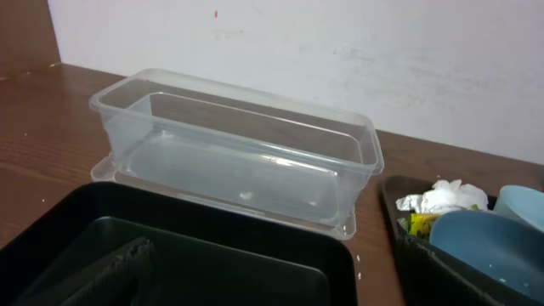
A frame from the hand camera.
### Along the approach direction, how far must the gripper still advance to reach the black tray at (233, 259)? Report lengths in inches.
Roughly 5.1 in.

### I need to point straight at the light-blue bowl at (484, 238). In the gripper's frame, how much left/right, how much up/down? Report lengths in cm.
You'd move 25.0 cm to the right and 16.0 cm down.

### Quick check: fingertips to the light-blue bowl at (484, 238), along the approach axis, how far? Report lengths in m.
0.176 m along the approach axis.

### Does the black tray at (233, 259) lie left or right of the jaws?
Left, as far as I can tell.

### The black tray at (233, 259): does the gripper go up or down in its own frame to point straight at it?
In the gripper's own frame, pointing straight at the black tray at (233, 259) requires the gripper to move down.

